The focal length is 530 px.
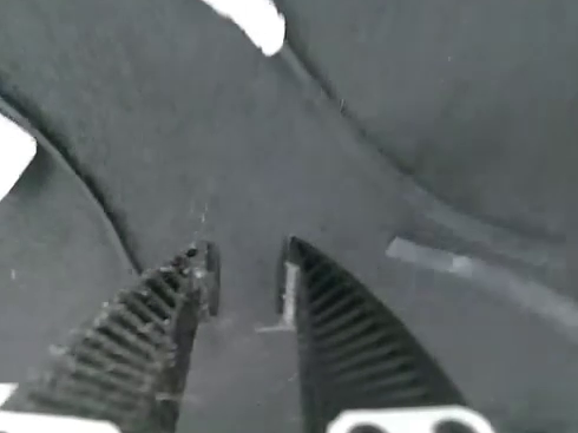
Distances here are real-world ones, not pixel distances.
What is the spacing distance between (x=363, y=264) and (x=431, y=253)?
2.4cm

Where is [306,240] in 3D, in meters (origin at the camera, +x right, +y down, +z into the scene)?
(0.006, 0.009, 0.196)

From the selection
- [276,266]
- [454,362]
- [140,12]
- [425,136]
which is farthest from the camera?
[454,362]

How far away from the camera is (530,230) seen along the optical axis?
19.2cm

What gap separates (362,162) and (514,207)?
0.178ft

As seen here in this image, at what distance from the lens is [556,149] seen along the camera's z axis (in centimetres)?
17.4

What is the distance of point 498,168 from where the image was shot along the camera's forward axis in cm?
17.8

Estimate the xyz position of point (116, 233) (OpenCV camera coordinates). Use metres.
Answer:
(-0.063, 0.006, 0.194)

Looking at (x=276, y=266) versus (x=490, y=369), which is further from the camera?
(x=490, y=369)

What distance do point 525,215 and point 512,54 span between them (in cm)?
5.7

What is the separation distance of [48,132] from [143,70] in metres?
0.041

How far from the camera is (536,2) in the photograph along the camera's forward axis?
150 mm

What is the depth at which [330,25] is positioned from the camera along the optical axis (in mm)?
154

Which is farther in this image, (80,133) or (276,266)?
(276,266)

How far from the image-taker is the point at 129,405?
0.084 metres

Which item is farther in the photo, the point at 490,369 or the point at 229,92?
the point at 490,369

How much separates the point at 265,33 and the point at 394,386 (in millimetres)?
106

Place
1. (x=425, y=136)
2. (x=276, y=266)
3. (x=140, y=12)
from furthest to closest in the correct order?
(x=276, y=266) → (x=425, y=136) → (x=140, y=12)

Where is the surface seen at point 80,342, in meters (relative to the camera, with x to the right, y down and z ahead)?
(-0.037, 0.022, 0.094)

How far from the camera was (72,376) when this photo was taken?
8.8cm

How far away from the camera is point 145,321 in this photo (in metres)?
0.102

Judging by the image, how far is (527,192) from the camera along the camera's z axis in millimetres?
183
